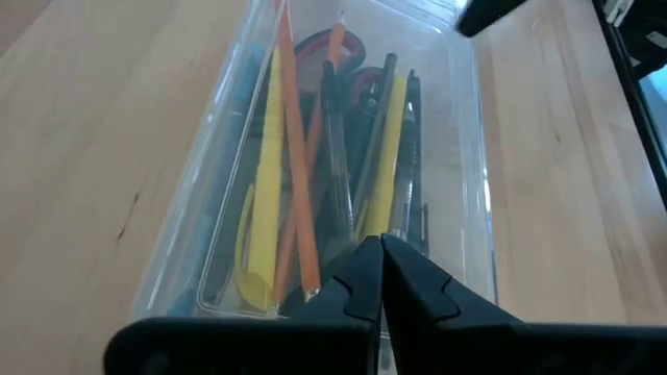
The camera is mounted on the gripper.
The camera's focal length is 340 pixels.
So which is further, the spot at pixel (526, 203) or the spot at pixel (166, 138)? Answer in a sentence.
The spot at pixel (526, 203) is more distant.
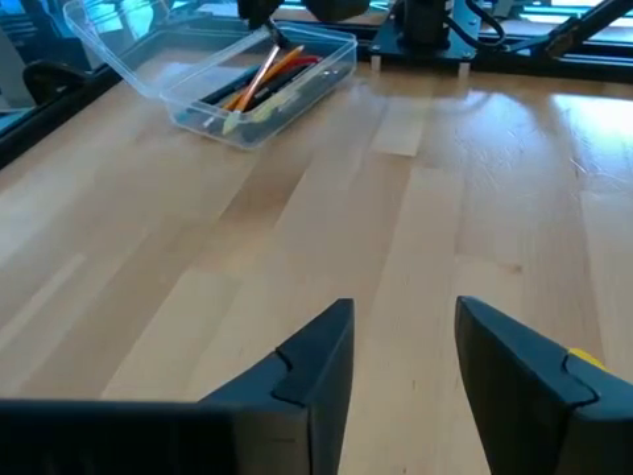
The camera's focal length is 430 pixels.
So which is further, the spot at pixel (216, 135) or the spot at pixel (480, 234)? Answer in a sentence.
The spot at pixel (216, 135) is more distant.
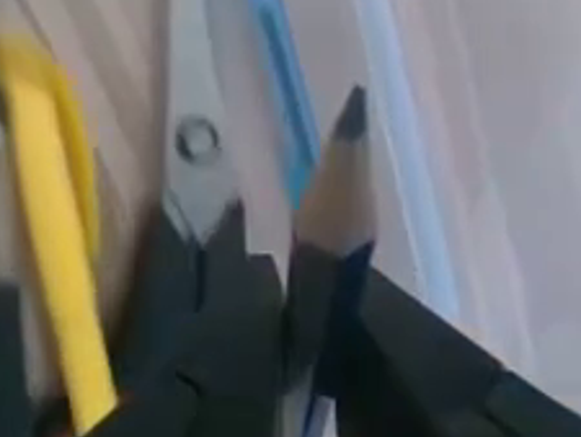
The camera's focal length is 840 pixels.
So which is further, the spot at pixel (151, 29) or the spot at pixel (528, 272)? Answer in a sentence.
The spot at pixel (528, 272) is more distant.
